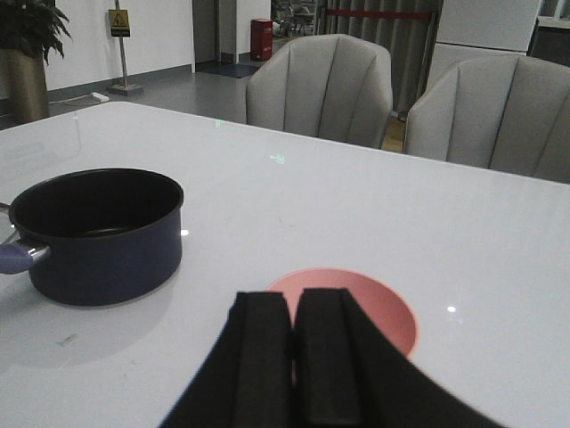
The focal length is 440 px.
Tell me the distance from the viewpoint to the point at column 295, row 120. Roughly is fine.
148 centimeters

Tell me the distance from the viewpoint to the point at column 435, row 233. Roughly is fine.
62 centimeters

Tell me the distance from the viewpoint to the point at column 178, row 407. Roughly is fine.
7 centimeters

